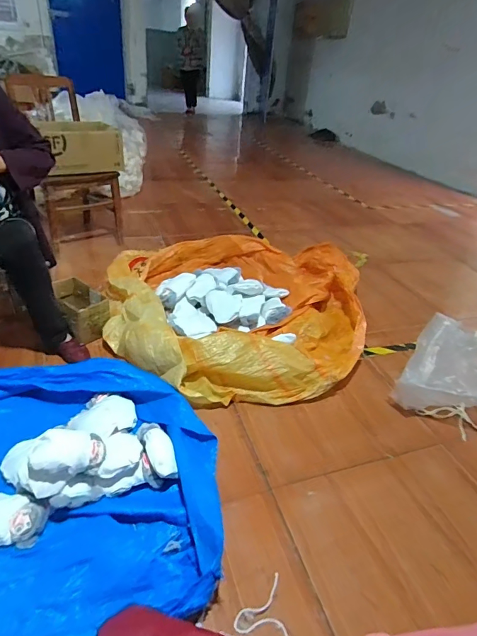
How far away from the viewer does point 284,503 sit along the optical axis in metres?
1.082

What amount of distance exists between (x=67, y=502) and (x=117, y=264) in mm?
1004

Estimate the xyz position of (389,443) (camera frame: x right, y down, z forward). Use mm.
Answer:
(492, 407, 1328)

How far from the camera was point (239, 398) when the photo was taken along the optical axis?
135.2 cm

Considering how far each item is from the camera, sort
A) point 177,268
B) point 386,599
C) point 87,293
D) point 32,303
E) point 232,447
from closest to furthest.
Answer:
point 386,599 < point 232,447 < point 32,303 < point 87,293 < point 177,268

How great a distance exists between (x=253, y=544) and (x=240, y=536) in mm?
34

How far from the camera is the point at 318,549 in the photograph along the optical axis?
39.24 inches

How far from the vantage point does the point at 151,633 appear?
509 mm

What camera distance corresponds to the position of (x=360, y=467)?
1197 millimetres

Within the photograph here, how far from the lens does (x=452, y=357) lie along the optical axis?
1469mm

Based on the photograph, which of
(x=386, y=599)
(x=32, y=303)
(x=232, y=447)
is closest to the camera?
(x=386, y=599)

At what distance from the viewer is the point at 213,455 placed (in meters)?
1.150

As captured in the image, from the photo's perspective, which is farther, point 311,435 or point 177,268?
point 177,268

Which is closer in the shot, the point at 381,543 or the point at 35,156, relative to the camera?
the point at 381,543

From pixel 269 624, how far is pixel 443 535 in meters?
0.520

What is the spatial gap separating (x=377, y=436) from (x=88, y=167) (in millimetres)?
1695

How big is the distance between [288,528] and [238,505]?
0.452 ft

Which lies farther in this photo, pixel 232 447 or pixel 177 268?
pixel 177 268

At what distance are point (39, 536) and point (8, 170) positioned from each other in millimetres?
1096

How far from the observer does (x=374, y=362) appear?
1.588 metres

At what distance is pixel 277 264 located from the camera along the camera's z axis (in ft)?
6.695

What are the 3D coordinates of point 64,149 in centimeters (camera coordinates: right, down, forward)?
(-79.1, -76.8, 185.6)

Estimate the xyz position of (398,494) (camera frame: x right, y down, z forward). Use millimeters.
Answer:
(453, 499, 1153)
